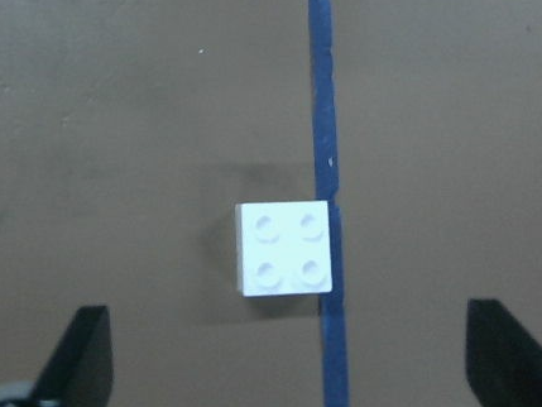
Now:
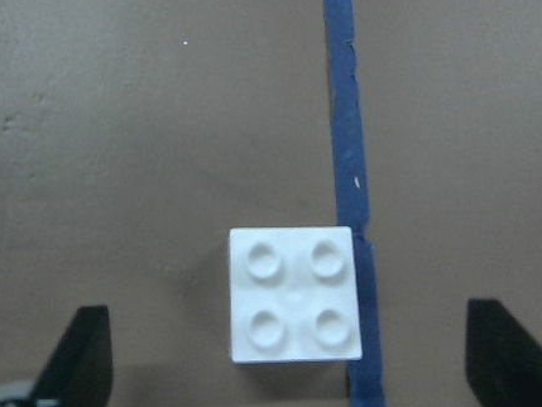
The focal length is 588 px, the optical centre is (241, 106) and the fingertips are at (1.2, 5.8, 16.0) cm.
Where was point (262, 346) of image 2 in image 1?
[264, 286]
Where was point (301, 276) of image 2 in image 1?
[291, 237]
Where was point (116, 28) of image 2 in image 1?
[146, 39]
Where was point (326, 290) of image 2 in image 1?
[309, 246]
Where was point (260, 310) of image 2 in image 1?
[264, 262]
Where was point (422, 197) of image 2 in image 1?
[378, 172]
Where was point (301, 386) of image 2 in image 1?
[286, 308]
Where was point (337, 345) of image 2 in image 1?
[316, 284]
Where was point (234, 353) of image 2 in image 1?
[245, 290]
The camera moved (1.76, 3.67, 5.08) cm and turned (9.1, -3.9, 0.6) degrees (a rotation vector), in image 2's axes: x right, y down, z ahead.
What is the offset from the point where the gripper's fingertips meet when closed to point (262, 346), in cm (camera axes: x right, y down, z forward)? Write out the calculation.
Same point in image 1: (264, 286)
Lens distortion: small
With the camera's turn undone = (264, 286) rotated by (-9.1, 3.9, -0.6) degrees = (310, 395)
Parallax in y = 395 − 346 = 49 px
Pixels from centre = 395 − 106 = 289 px
Depth = (focal length × move down − pixels from centre × move ahead) / parallax = (588 × 3.67 − 289 × 5.08) / 49 = (2157.96 − 1468.12) / 49 = 689.84 / 49 = 14.1 cm
Right of the camera = (x − centre x) × depth / focal length = (262 − 241) × 14.1 / 588 = 0.5 cm
Down from the camera = (y − centre y) × depth / focal length = (346 − 106) × 14.1 / 588 = 5.8 cm
From the fingertips = (right, down, depth) − fingertips = (0.5, 5.8, 14.1) − (1.2, 5.8, 16.0) = (-0.7, 0.0, -1.9) cm
If I closed now, would that point be between the fingertips? yes
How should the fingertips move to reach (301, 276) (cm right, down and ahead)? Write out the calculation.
Same point in image 1: (291, 237)
Lens distortion: small
With the camera's turn undone = (291, 237) rotated by (-9.1, 3.9, -0.6) degrees = (337, 340)
Parallax in y = 340 − 276 = 64 px
Pixels from centre = 340 − 106 = 234 px
Depth = (focal length × move down − pixels from centre × move ahead) / parallax = (588 × 3.67 − 234 × 5.08) / 64 = (2157.96 − 1188.72) / 64 = 969.24 / 64 = 15.1 cm
Right of the camera = (x − centre x) × depth / focal length = (301 − 241) × 15.1 / 588 = 1.5 cm
Down from the camera = (y − centre y) × depth / focal length = (276 − 106) × 15.1 / 588 = 4.4 cm
From the fingertips = (right, down, depth) − fingertips = (1.5, 4.4, 15.1) − (1.2, 5.8, 16.0) = (0.3, -1.4, -0.9) cm
If I closed now, would that point be between the fingertips? maybe
